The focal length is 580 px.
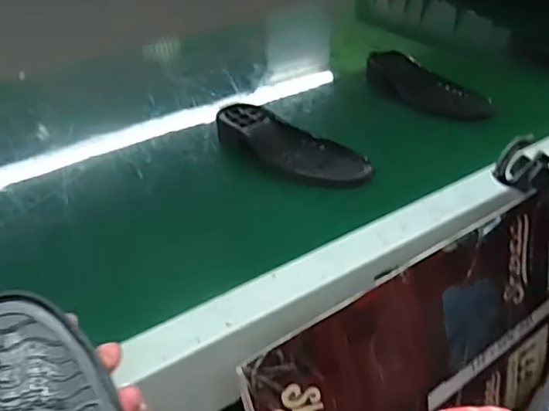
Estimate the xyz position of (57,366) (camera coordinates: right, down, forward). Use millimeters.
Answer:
(-116, 86, 311)

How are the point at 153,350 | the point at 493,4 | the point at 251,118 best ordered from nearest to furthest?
1. the point at 153,350
2. the point at 251,118
3. the point at 493,4

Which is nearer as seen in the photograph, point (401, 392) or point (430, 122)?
point (401, 392)

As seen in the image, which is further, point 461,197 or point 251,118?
point 251,118

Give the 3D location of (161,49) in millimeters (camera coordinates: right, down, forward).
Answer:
(-181, -250, 932)

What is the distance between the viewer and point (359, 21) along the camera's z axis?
4.875 ft

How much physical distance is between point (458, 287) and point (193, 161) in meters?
0.317

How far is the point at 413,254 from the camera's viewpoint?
508mm

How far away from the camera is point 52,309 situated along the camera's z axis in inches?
12.69

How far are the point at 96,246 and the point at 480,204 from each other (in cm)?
37.9

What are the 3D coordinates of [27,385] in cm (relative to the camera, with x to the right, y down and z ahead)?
(-12.7, 9.3, 29.9)

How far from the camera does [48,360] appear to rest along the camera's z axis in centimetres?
31.0

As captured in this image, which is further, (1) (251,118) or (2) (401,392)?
(1) (251,118)

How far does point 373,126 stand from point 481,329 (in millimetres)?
302

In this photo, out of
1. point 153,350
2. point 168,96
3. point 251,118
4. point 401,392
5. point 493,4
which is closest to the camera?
point 153,350

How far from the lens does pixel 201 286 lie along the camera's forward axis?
0.630 meters

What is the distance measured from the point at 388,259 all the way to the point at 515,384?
0.945 feet

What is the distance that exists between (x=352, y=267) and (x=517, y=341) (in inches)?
10.18

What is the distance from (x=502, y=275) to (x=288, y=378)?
9.90 inches

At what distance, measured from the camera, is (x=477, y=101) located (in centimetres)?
73.7

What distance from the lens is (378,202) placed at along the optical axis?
630 millimetres

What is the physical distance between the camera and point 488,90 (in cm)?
126.0

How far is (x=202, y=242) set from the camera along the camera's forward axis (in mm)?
627
